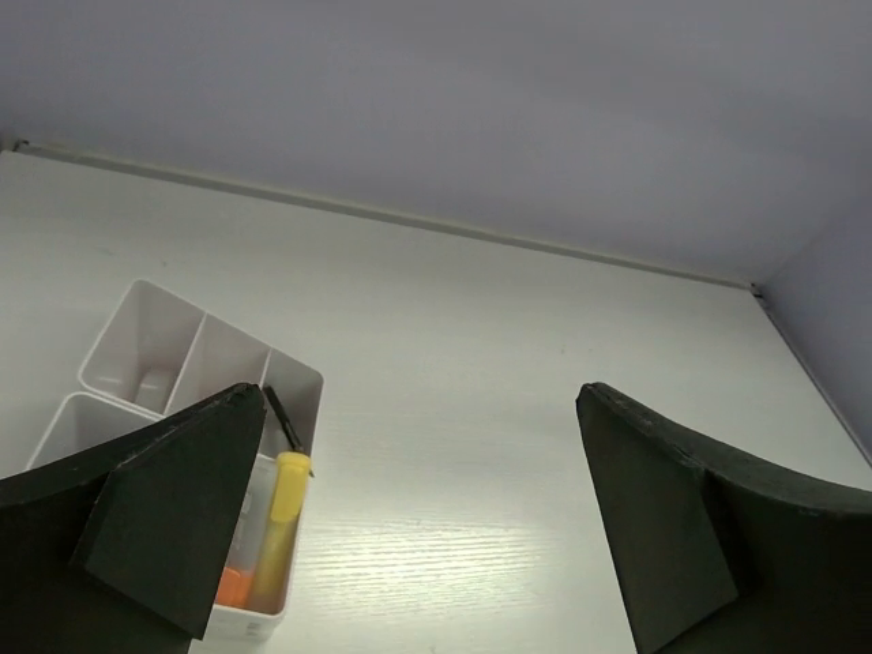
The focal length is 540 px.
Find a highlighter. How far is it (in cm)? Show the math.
Position in the image: (265, 598)
Edge pixels: (262, 612), (296, 452)
Size in pixels = sqrt((296 - 262)^2 + (612 - 452)^2) = 164 px
True size ≈ 9.9 cm
Depth = focal length * true size / size in pixels = 540 * 9.9 / 164 = 32.6 cm
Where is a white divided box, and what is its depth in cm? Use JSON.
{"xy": [161, 354], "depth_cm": 40.0}
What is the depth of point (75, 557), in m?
0.075
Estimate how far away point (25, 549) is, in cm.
6.7
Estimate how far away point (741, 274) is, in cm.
96.0
